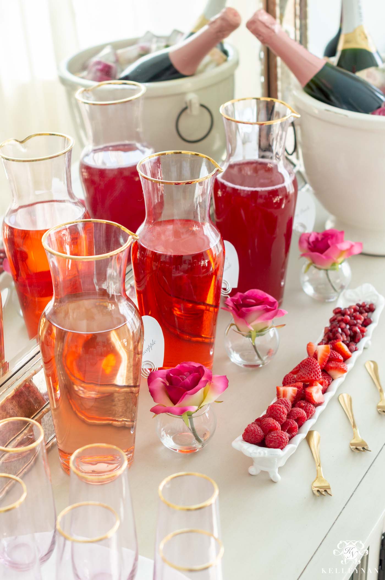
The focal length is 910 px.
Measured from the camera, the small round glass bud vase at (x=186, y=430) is 41 inches away.
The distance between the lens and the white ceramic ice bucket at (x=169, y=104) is 54 inches.
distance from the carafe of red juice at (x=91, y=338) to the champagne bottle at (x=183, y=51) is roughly 23 inches
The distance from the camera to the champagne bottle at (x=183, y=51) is 53 inches.
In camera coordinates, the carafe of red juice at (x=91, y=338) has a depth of 37 inches.
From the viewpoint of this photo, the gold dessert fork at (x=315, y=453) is 41 inches away.
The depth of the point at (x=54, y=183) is 43 inches.
